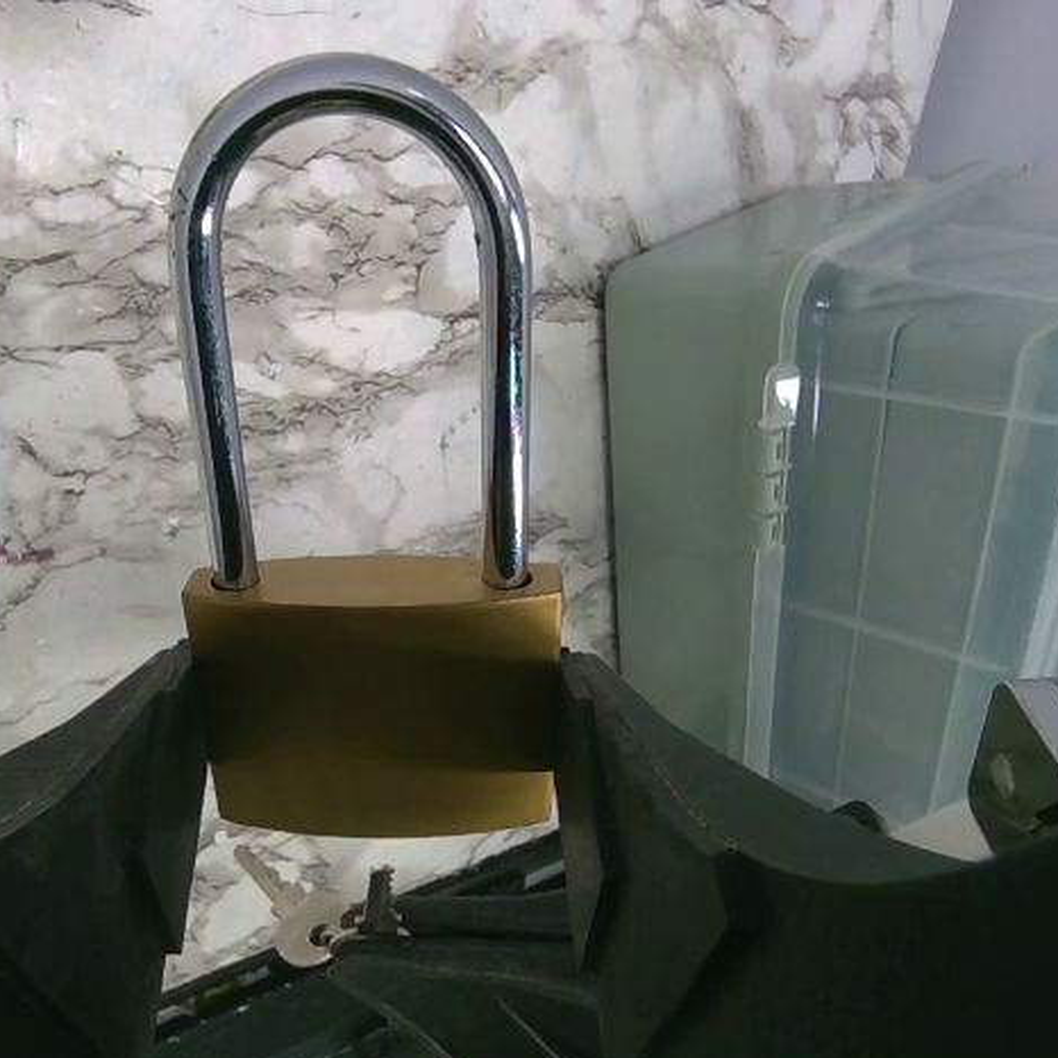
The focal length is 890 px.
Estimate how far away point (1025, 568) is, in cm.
34.1
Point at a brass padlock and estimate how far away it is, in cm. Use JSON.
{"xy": [378, 691], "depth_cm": 13.6}
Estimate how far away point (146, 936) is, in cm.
10.6
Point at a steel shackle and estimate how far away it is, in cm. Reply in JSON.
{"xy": [291, 91], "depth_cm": 10.3}
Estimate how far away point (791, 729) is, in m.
0.454
